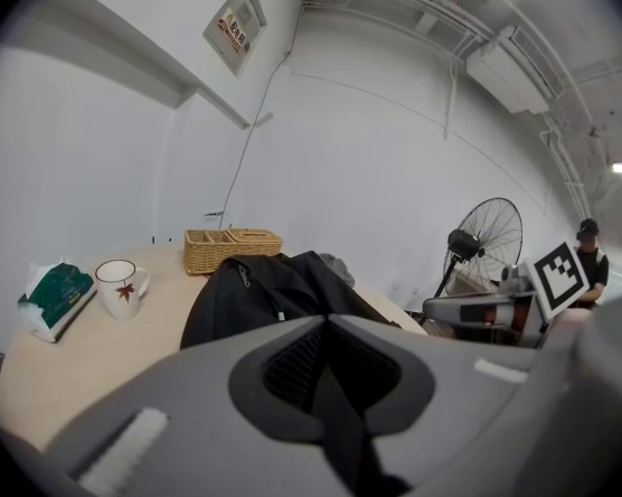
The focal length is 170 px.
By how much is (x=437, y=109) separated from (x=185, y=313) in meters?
2.39

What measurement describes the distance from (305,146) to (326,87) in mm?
621

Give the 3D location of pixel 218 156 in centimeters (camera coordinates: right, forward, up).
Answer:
(-70.6, 107.8, 68.4)

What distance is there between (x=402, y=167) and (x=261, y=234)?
149.0cm

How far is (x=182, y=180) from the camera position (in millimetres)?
863

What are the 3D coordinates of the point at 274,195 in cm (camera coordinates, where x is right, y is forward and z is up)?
(-33.9, 148.7, 48.8)

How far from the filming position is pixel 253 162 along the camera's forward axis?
139.5 cm

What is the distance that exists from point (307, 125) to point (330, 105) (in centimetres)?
29.7

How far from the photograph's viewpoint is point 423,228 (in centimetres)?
155.2

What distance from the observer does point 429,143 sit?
1.28 metres

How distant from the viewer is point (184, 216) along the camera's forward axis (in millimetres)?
976

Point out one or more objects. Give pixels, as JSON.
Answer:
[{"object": "backpack strap", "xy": [246, 277]}]

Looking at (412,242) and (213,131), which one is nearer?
(213,131)

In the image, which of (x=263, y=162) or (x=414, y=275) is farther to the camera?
(x=414, y=275)

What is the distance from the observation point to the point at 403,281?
68.74 inches

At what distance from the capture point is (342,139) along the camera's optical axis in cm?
131.7

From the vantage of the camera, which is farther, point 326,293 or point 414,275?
point 414,275

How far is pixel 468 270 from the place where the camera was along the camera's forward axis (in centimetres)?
143.4
